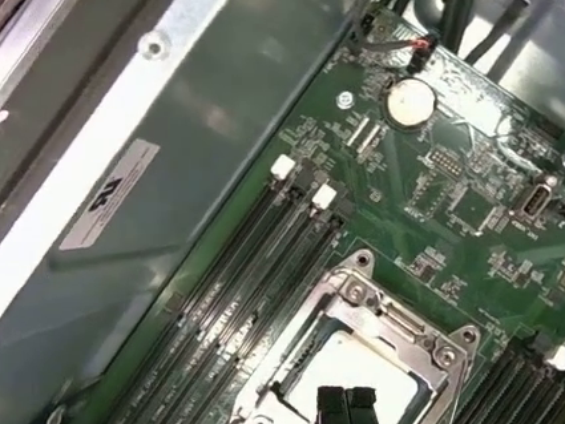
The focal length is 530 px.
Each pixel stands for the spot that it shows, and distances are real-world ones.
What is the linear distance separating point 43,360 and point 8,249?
9.3 cm

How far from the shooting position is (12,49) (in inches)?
10.55

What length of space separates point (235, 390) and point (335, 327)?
0.051 metres

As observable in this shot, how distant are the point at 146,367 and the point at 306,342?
7.0 centimetres

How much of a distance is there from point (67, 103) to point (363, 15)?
0.166 m

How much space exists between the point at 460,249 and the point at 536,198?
37 millimetres

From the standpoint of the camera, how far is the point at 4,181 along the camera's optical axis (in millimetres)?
83

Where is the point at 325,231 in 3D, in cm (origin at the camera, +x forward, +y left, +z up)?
(22.5, -1.8, -0.8)

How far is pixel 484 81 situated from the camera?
223mm

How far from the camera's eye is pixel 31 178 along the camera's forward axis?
0.083 metres

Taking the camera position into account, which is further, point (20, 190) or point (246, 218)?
point (246, 218)

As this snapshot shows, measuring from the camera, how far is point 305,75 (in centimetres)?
22.2

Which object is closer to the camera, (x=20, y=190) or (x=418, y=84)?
(x=20, y=190)

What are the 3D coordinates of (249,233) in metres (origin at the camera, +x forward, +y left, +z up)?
(0.228, 0.014, -0.009)

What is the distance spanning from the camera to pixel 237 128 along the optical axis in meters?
0.182

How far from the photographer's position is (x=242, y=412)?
228 millimetres

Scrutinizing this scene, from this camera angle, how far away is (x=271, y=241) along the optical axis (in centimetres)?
22.7

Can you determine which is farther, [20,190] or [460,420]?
[460,420]

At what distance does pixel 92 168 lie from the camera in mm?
83

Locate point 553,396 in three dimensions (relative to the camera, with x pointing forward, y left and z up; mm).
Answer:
(214, -114, -77)

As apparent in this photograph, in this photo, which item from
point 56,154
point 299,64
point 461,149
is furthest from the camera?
point 461,149

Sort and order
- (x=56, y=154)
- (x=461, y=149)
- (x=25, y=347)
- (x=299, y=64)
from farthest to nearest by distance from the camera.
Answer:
(x=461, y=149)
(x=299, y=64)
(x=25, y=347)
(x=56, y=154)

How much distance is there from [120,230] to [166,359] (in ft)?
0.346
